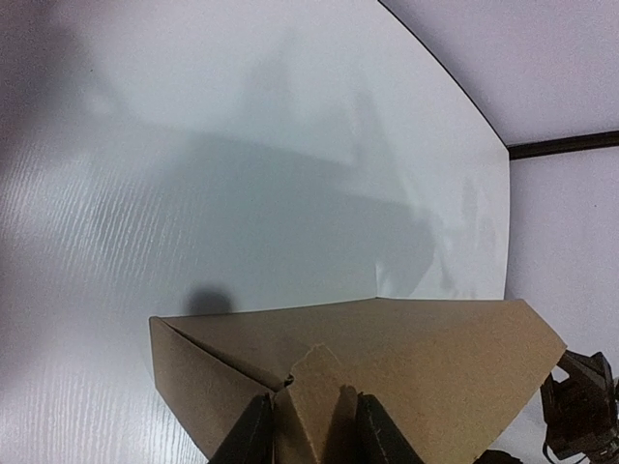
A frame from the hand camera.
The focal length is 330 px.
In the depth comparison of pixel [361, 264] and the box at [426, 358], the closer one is the box at [426, 358].
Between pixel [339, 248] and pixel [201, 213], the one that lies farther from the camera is pixel [339, 248].
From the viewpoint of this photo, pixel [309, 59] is 34.1 cm away.
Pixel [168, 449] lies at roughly 22.8 cm from the camera.
